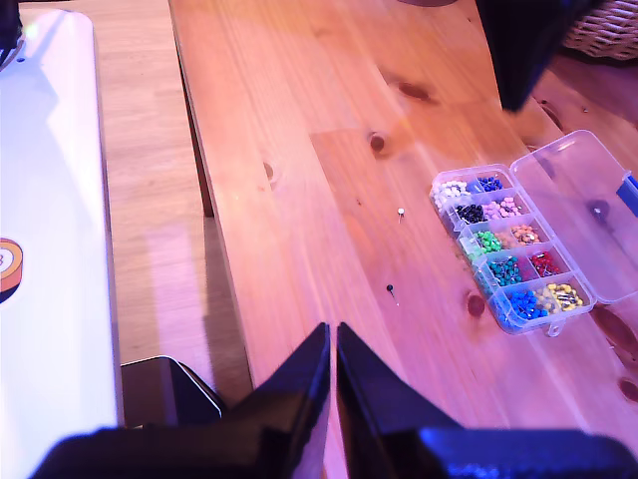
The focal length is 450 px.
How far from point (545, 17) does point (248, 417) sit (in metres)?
0.255

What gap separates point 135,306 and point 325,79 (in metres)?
0.817

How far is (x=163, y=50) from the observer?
1.604 meters

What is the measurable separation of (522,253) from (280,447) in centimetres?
28.5

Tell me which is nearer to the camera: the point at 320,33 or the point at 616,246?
the point at 616,246

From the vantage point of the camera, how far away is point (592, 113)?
1.432 ft

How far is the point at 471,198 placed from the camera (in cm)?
33.4

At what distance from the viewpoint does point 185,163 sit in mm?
1312

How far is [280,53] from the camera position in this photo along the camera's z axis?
43.4 cm

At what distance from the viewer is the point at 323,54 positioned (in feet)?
1.449

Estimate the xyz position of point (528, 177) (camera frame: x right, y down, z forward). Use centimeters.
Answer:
(16.7, -5.3, 37.4)

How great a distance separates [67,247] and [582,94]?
0.475m

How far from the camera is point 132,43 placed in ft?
5.257

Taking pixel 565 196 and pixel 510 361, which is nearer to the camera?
pixel 510 361

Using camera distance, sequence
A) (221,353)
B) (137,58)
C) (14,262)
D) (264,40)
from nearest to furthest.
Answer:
(14,262) < (264,40) < (221,353) < (137,58)

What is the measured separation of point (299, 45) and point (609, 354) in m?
0.370

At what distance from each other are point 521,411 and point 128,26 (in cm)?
185.5

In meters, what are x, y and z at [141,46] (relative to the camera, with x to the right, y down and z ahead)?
(-0.651, -0.689, 1.598)

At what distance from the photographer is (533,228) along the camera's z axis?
0.331m

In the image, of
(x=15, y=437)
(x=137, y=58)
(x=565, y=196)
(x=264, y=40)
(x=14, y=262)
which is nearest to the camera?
(x=15, y=437)

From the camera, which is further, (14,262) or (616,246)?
(616,246)

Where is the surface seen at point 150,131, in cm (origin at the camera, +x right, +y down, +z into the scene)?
(-53.2, -33.5, 137.0)

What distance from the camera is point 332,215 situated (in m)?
0.326
